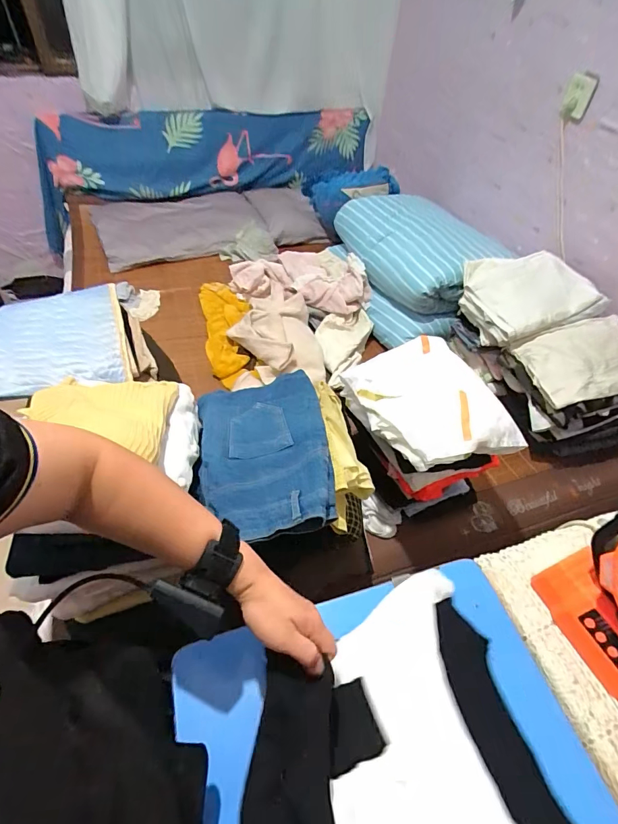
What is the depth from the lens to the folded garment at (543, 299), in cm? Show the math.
Edge pixels: (459, 311), (594, 284)
Real size across the line of sight ≈ 38.1 cm
Apparent size = √((594 − 459)² + (311 − 284)²) = 138 px
Focal length ≈ 400 px
Depth = focal length × real size / apparent size = 400 × 38.1 / 138 = 110.4 cm
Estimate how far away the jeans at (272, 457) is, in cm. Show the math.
Edge pixels: (264, 385), (263, 541)
Real size across the line of sight ≈ 23.9 cm
Apparent size = √((264 − 263)² + (541 − 385)²) = 156 px
Depth = focal length × real size / apparent size = 400 × 23.9 / 156 = 61.3 cm
